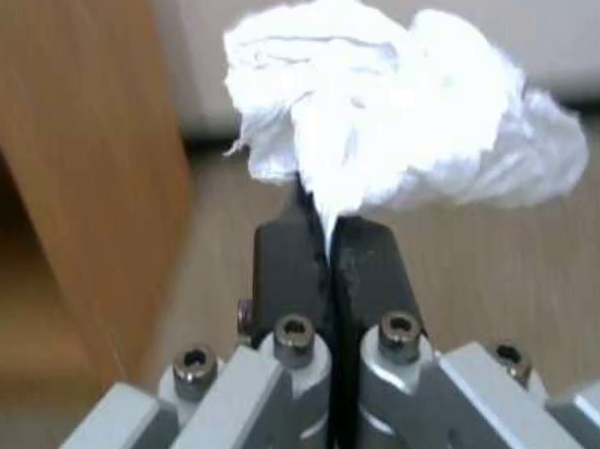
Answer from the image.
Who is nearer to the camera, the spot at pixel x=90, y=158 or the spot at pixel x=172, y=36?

spot at pixel x=90, y=158

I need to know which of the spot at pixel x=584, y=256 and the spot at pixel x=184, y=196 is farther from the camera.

spot at pixel x=184, y=196

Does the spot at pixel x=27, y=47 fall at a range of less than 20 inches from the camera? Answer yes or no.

yes

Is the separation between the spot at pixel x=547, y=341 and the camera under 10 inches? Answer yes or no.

no

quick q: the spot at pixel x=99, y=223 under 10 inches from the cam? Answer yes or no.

no

